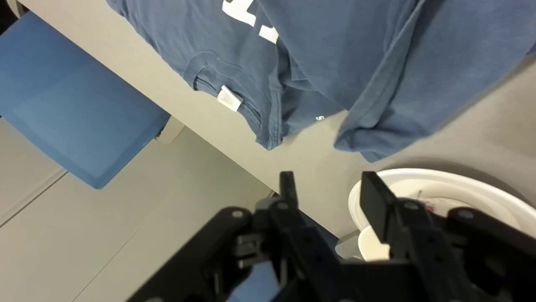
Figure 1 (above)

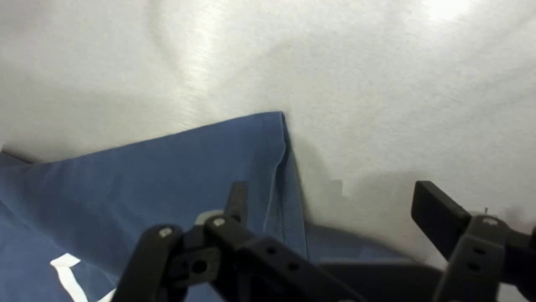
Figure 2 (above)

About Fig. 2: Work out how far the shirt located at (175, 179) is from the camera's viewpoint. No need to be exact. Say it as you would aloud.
Eleven inches.

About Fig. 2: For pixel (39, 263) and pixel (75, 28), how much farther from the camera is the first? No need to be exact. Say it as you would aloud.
Two inches.

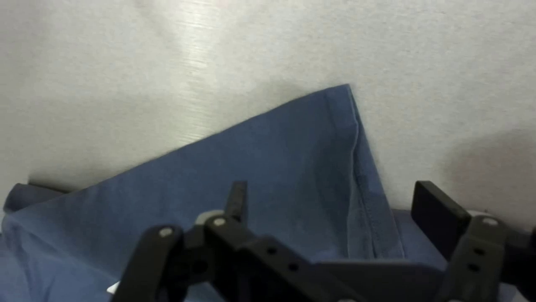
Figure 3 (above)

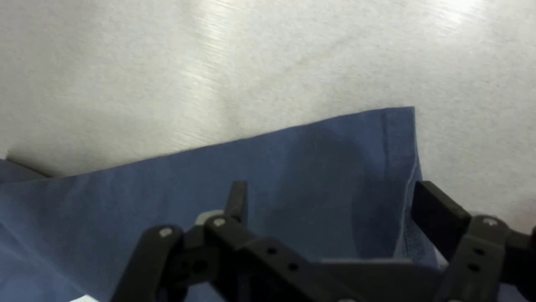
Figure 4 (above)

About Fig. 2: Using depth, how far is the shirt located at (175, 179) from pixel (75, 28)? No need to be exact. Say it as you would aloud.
Six inches.

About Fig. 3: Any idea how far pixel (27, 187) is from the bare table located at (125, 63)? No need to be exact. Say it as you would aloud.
Six inches.

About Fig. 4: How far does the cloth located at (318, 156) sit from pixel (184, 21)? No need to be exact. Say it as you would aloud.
Five inches.

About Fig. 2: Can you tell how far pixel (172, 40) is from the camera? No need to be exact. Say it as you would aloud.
Ten inches.

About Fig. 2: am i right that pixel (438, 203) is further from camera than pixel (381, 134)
No.

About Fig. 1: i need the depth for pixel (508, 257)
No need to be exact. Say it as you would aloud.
Four inches.

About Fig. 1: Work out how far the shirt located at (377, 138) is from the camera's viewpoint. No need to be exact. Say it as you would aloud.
Fourteen inches.

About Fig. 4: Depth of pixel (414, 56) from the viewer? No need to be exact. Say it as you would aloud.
Seven inches.

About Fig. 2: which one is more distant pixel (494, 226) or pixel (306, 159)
Pixel (306, 159).

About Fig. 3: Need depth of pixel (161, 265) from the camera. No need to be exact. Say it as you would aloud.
Four inches.

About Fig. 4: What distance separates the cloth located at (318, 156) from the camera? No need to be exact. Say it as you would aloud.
Eight inches.

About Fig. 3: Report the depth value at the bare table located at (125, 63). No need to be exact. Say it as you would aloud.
Nine inches.

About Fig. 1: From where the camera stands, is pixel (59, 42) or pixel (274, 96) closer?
Pixel (274, 96).

